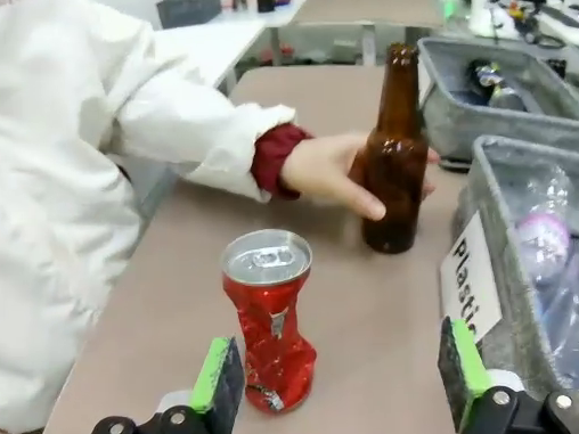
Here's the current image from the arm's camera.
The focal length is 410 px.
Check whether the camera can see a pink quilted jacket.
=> no
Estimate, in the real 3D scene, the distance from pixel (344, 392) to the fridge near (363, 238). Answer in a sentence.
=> I can't answer that: there isn't a fridge in the photo.
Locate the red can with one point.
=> (269, 321)
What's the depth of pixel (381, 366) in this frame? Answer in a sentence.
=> That's 30.3 centimeters.
